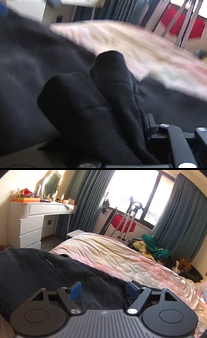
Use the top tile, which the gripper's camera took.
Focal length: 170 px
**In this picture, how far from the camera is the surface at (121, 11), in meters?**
Its depth is about 1.810 m.

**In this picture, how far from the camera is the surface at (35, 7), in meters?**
Its depth is about 1.129 m.

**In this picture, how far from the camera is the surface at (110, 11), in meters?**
Its depth is about 1.901 m.

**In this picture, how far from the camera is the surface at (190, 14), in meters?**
Its depth is about 1.030 m.

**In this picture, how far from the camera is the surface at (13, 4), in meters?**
Its depth is about 0.952 m.

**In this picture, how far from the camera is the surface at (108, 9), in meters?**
Its depth is about 1.902 m.

